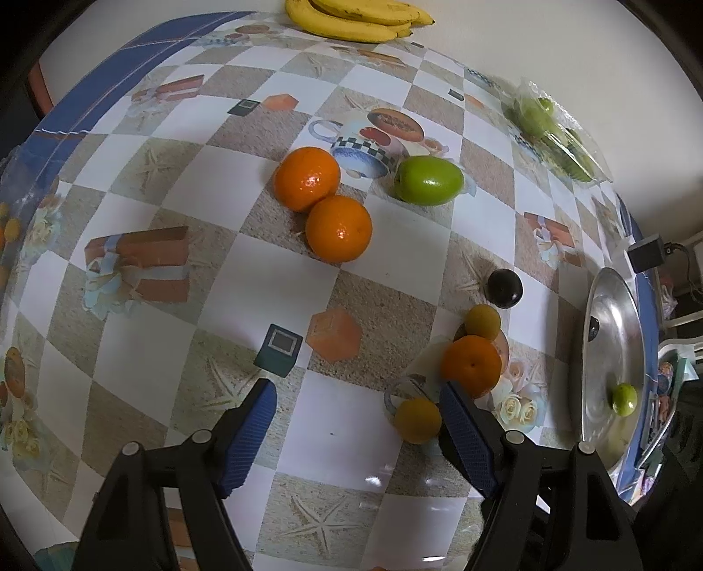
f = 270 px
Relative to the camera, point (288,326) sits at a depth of 6 inches.
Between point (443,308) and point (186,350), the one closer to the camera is point (186,350).
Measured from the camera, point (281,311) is 6 inches away.
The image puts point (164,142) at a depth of 6 inches.
